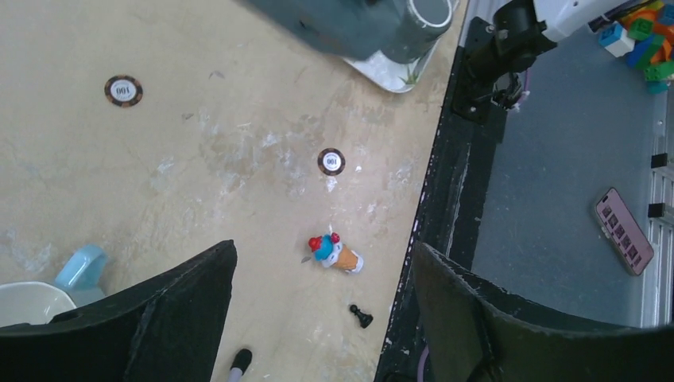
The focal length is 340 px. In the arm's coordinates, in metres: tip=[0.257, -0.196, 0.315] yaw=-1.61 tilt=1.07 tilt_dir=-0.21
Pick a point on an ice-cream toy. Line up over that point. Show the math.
Ice-cream toy: pixel (335, 256)
Going straight down, the gripper lands at: (262, 258)
Offset right in the image ≈ 0.086 m
Offset up in the image ≈ 0.001 m
Image right, in the arm's axes = (cos(yaw), sin(yaw)) = (cos(-1.61), sin(-1.61)) = (-0.039, -0.999)
Image up, in the arm's axes = (-sin(yaw), cos(yaw)) = (0.999, -0.039)
Move = offset right · image right + offset up · image up = 0.086 · (-0.039, -0.999) + 0.001 · (0.999, -0.039) = (-0.002, -0.086) m
New position = tip + move = (0.257, -0.196) + (-0.002, -0.086) = (0.255, -0.282) m
Distance to move = √((-0.002)² + (-0.086)²) = 0.086 m
Lined up already (within 0.02 m)? 0.086 ≥ 0.02, so no
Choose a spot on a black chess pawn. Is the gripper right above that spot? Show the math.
Black chess pawn: pixel (366, 317)
Going straight down, the gripper lands at: (262, 258)
Offset right in the image ≈ 0.136 m
Offset up in the image ≈ -0.077 m
Image right, in the arm's axes = (cos(yaw), sin(yaw)) = (cos(-1.61), sin(-1.61)) = (-0.039, -0.999)
Image up, in the arm's axes = (-sin(yaw), cos(yaw)) = (0.999, -0.039)
Move = offset right · image right + offset up · image up = 0.136 · (-0.039, -0.999) + (-0.077) · (0.999, -0.039) = (-0.082, -0.133) m
New position = tip + move = (0.257, -0.196) + (-0.082, -0.133) = (0.175, -0.329) m
Distance to move = √((-0.082)² + (-0.133)²) = 0.156 m
Lined up (within 0.02 m)? 0.156 ≥ 0.02, so no
